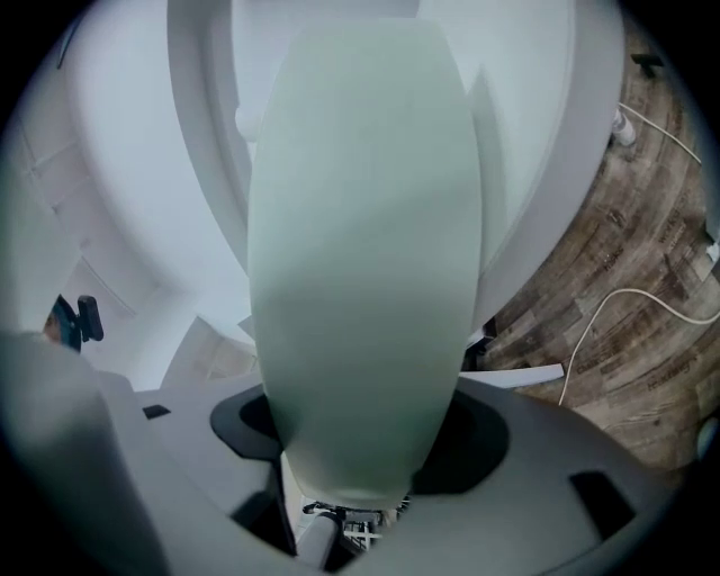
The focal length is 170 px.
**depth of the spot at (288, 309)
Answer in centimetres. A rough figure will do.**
Roughly 5cm.

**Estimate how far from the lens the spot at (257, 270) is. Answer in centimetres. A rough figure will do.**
Roughly 5cm.

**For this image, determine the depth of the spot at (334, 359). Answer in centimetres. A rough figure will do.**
Roughly 5cm.

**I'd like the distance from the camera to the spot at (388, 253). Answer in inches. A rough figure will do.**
Roughly 2in.

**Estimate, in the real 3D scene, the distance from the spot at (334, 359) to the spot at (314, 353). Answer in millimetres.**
Roughly 7mm.

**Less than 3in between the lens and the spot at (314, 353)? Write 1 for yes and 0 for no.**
1

